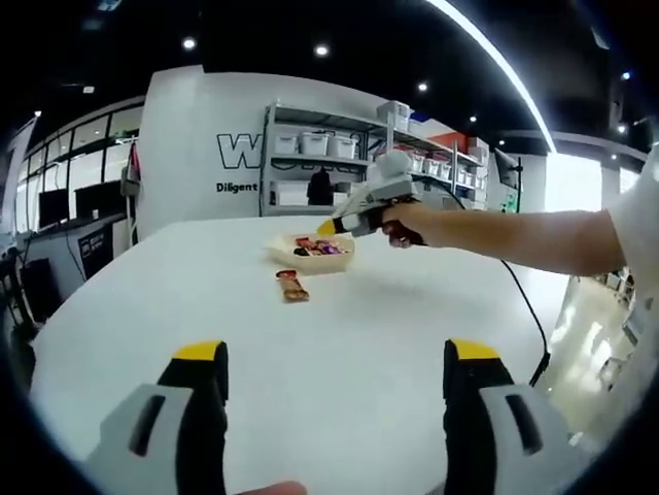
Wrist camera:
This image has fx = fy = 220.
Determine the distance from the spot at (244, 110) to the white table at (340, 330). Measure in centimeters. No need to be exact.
284
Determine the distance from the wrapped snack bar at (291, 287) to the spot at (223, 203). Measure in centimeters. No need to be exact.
247
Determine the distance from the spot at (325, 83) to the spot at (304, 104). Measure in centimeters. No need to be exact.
55
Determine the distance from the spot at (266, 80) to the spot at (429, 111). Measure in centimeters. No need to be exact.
298
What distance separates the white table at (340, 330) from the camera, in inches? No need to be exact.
10
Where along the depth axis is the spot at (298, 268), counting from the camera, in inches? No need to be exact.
17
